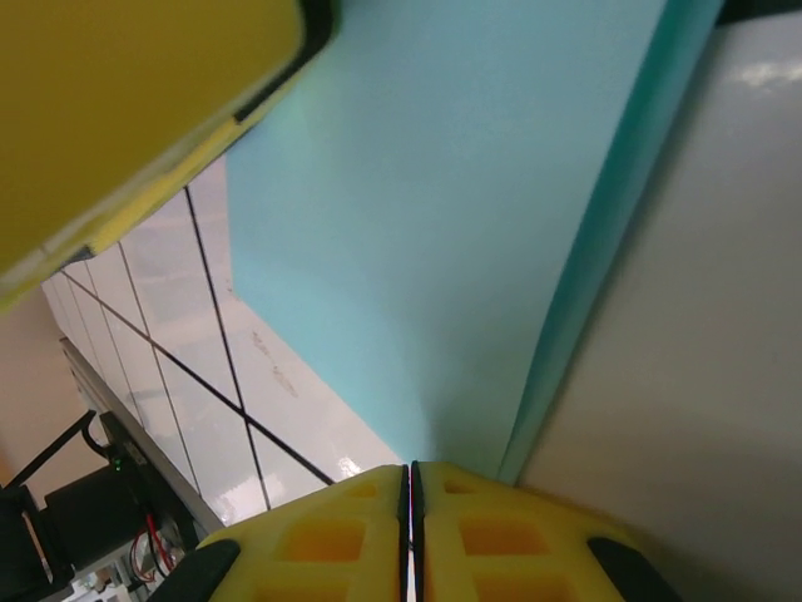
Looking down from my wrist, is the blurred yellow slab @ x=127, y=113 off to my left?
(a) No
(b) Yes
b
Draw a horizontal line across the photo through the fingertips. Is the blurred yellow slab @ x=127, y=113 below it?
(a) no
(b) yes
a
